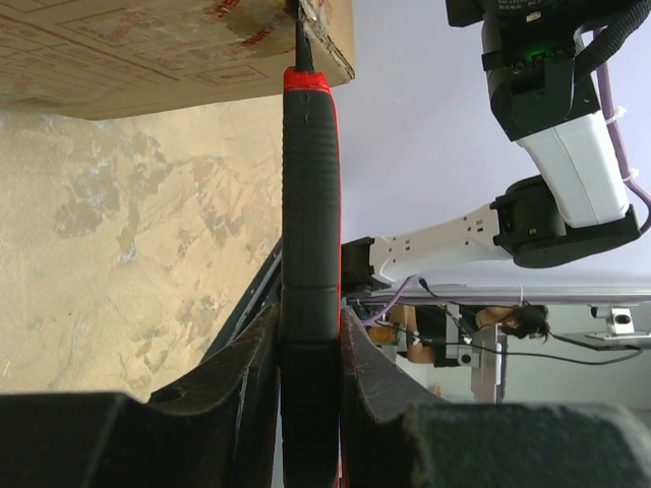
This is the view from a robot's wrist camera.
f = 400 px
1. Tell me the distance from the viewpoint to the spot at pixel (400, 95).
Its depth is about 30.7in.
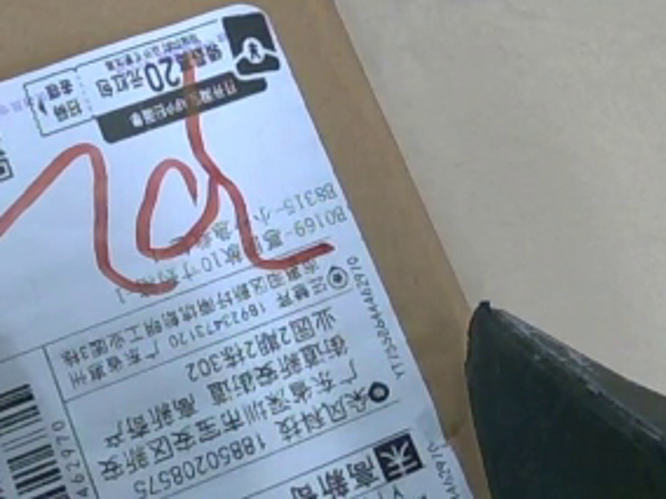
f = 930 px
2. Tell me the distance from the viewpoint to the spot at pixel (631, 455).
Its depth is about 3.8in.
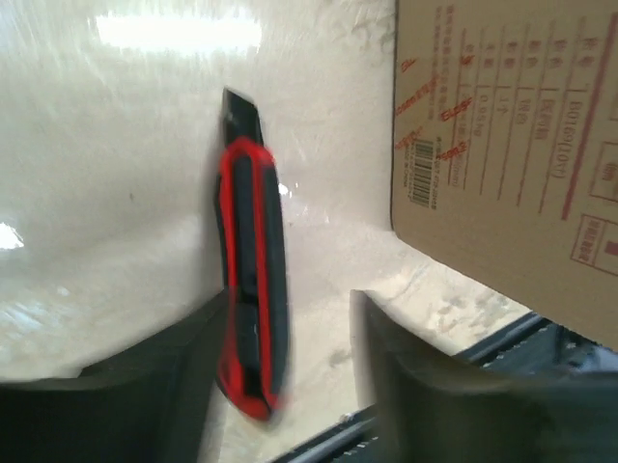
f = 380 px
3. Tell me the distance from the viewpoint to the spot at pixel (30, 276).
Its depth is about 6.3in.
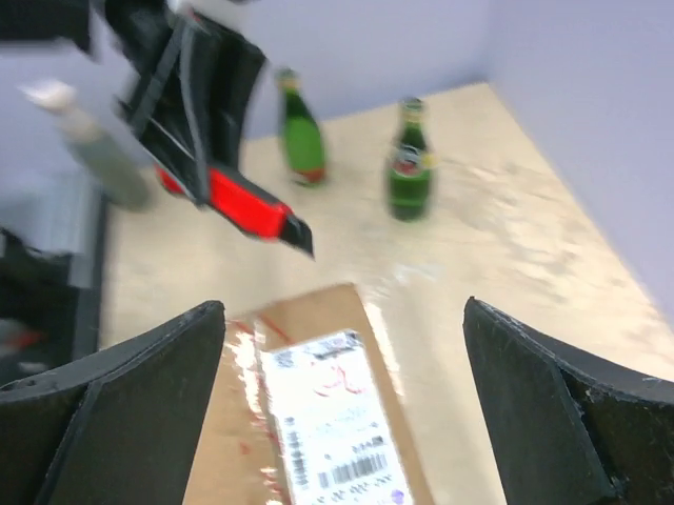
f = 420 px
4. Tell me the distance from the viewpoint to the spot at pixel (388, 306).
Its depth is about 21.5in.
